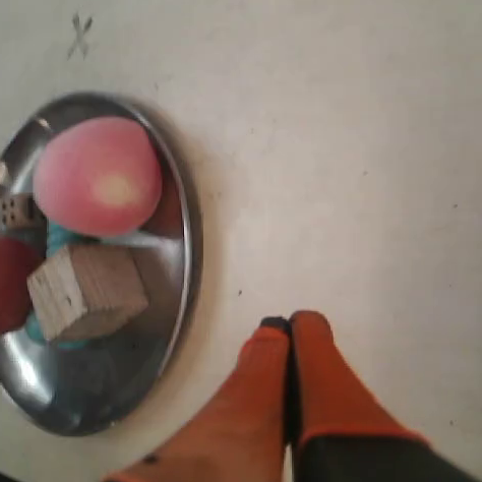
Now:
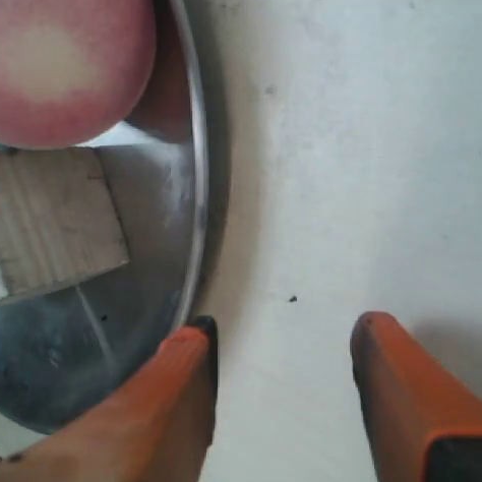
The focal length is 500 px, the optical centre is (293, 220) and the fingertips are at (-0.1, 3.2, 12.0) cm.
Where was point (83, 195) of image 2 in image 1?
[123, 267]
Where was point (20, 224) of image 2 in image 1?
[92, 279]
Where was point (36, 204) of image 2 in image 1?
[99, 270]
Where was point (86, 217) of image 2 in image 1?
[125, 277]
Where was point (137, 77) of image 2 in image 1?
[154, 198]
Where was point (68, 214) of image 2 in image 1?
[115, 275]
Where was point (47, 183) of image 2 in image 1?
[104, 260]
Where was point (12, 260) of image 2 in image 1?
[89, 295]
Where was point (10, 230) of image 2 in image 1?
[87, 281]
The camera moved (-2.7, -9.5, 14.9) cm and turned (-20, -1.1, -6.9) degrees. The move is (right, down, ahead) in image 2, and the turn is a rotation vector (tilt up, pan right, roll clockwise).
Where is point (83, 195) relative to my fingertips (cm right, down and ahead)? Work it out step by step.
In image 1: (123, 267)
Lens distortion: small
Without the rotation = (123, 267) rotated by (20, 1.1, 6.9) degrees = (134, 69)
Shift in y = 69 − 195 = -126 px
Pixels from centre = 69 − 220 = -151 px
Depth = (focal length × move down − pixels from centre × move ahead) ÷ shift = (500 × (-9.5) − (-151) × 14.9) ÷ (-126) = (-4750 − (-2249.9)) ÷ (-126) = -2500.1 ÷ (-126) = 19.8 cm
Right of the camera = (x − centre x) × depth ÷ focal length = (83 − 293) × 19.8 ÷ 500 = -8.3 cm
Down from the camera = (y − centre y) × depth ÷ focal length = (195 − 220) × 19.8 ÷ 500 = -1.0 cm
Offset = (right, down, depth) − fingertips = (-8.3, -1.0, 19.8) − (-0.1, 3.2, 12.0) = (-8.2, -4.2, 7.8) cm
Between the fingers? no
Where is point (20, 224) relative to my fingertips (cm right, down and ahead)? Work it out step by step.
In image 1: (92, 279)
Lens distortion: small
Without the rotation = (92, 279) rotated by (20, 1.1, 6.9) degrees = (103, 78)
Shift in y = 78 − 224 = -146 px
Pixels from centre = 78 − 220 = -142 px
Depth = (focal length × move down − pixels from centre × move ahead) ÷ shift = (500 × (-9.5) − (-142) × 14.9) ÷ (-146) = (-4750 − (-2115.8)) ÷ (-146) = -2634.2 ÷ (-146) = 18.0 cm
Right of the camera = (x − centre x) × depth ÷ focal length = (20 − 293) × 18.0 ÷ 500 = -9.8 cm
Down from the camera = (y − centre y) × depth ÷ focal length = (224 − 220) × 18.0 ÷ 500 = 0.1 cm
Offset = (right, down, depth) − fingertips = (-9.8, 0.1, 18.0) − (-0.1, 3.2, 12.0) = (-9.7, -3.1, 6.0) cm
Between the fingers? no
